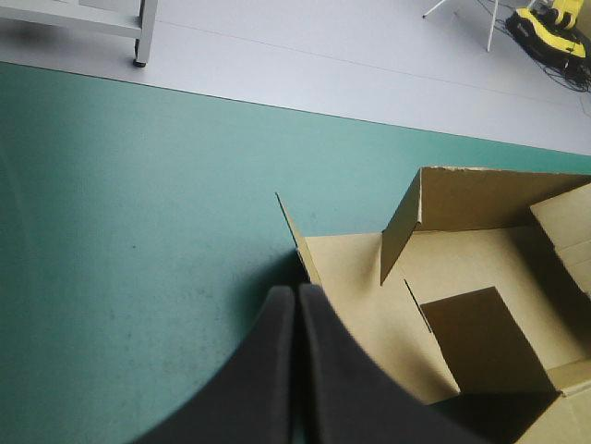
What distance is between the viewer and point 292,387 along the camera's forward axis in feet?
0.30

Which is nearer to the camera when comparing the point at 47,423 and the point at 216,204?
the point at 47,423

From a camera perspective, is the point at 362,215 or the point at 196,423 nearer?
the point at 196,423

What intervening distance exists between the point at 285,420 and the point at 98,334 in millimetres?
314

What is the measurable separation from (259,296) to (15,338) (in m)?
0.18

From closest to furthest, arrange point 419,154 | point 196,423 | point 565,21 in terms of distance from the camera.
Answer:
point 196,423
point 419,154
point 565,21

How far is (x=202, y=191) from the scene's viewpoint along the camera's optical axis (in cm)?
46.3

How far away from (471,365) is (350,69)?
209.5 centimetres

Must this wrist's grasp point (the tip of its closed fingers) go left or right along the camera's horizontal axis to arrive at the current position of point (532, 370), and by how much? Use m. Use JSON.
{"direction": "right", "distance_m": 0.178}

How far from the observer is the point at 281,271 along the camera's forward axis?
1.423ft

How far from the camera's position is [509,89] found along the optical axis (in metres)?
2.93

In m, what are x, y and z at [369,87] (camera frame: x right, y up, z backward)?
(0.388, 0.556, -2.274)

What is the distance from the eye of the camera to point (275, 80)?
2.00 meters

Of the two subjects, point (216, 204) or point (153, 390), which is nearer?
point (153, 390)

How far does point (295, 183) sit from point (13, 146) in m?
0.28

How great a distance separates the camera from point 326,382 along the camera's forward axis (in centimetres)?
7.4

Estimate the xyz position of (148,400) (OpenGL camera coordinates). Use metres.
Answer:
(-0.100, -0.140, -0.320)

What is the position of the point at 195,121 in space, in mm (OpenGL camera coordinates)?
(-111, 89, -526)

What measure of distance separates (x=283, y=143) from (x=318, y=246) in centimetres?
15.4

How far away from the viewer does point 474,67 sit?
2.96 meters

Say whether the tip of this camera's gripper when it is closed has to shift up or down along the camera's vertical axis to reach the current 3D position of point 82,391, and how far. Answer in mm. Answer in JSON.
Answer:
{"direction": "down", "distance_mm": 97}

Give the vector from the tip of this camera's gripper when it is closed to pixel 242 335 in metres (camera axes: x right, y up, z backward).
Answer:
(-0.042, -0.081, -0.258)

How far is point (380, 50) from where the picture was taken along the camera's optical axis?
2607 millimetres

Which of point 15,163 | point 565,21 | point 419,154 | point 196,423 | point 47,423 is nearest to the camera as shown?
point 196,423

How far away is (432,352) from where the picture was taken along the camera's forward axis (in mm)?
429

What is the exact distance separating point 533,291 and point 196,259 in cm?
39.0

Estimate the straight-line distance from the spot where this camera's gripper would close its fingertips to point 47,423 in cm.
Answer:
25.4
